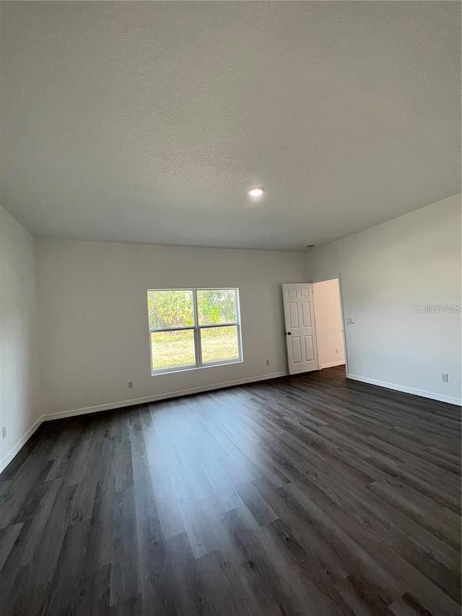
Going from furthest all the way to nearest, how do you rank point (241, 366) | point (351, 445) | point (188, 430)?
point (241, 366) > point (188, 430) > point (351, 445)

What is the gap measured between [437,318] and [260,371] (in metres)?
3.12

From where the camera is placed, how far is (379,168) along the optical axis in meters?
2.38

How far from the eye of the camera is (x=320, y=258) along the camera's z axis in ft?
17.6

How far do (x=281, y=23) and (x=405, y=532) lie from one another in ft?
9.28

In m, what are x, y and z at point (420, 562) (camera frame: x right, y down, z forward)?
(1.01, 1.35, 1.29)

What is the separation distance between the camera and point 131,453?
8.48ft

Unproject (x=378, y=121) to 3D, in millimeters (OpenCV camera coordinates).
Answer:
(1068, -1348, 1757)

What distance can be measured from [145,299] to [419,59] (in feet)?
13.5

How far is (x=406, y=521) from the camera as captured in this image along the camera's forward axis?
1.56 m

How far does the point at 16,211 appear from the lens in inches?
111

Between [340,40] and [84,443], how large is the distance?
407 cm

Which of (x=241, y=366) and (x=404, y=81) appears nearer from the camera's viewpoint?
(x=404, y=81)

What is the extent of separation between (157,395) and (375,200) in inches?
175

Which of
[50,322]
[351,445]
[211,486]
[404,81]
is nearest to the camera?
[404,81]

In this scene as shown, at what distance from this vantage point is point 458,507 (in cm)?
163

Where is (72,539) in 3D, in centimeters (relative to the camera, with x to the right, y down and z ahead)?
(-103, 150, 158)

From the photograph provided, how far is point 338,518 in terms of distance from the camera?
160cm

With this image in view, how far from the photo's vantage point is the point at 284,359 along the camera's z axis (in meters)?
5.44

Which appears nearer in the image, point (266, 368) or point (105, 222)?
point (105, 222)

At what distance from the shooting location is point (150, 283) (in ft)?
14.4

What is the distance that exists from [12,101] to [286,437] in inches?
138

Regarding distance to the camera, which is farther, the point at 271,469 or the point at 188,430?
the point at 188,430
